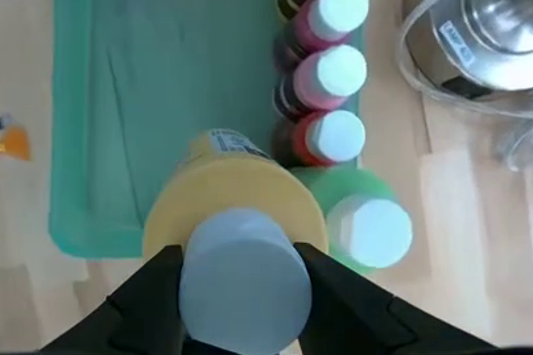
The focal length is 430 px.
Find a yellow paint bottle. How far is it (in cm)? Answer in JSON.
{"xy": [227, 197], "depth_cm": 10.5}
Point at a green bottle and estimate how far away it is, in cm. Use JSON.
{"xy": [364, 228], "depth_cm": 16.3}
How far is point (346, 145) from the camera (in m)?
0.225
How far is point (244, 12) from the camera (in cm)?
31.6
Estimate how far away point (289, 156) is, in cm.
28.3
